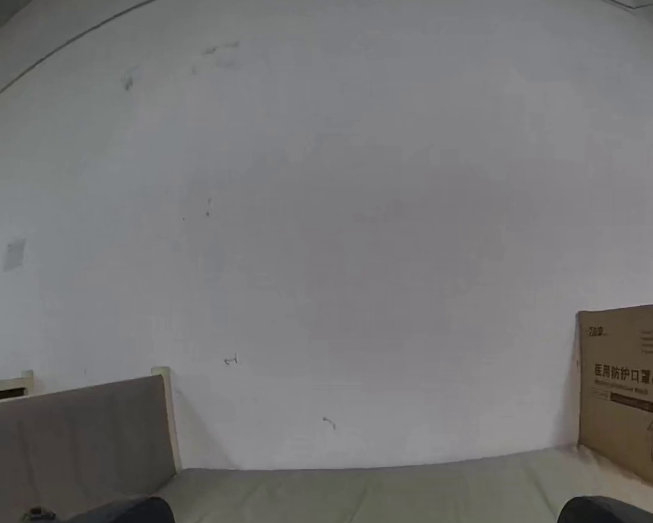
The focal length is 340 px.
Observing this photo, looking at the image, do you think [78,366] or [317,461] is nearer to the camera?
[317,461]

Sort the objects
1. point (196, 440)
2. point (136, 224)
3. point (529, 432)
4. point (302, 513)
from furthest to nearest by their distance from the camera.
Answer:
point (136, 224) → point (196, 440) → point (529, 432) → point (302, 513)

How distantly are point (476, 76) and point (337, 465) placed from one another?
1.620 meters

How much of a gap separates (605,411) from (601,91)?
1463 mm

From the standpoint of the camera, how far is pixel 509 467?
0.795m

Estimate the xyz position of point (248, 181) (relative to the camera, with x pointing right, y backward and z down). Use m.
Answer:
(-0.289, -1.249, -0.304)

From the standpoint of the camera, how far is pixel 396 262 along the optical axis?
111.8cm

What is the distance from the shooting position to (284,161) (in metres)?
1.250

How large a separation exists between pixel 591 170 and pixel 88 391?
189.4 centimetres

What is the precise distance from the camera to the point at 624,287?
0.990 m

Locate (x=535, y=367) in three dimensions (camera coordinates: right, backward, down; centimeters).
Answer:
(72.1, -98.1, 33.9)

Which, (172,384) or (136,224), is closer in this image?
(172,384)

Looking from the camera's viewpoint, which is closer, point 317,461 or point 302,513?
point 302,513

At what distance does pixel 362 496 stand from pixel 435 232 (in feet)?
2.839

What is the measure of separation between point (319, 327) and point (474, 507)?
71.8 cm

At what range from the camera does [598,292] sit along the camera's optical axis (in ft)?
3.296

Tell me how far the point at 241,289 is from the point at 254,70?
977mm

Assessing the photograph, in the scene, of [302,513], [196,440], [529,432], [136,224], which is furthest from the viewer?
[136,224]

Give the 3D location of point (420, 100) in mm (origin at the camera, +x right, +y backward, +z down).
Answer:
(349, -1247, -654)

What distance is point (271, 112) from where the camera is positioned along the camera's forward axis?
131.0cm

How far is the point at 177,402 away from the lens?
3.610 ft

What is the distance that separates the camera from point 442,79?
1.261m

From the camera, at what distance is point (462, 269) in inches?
42.79
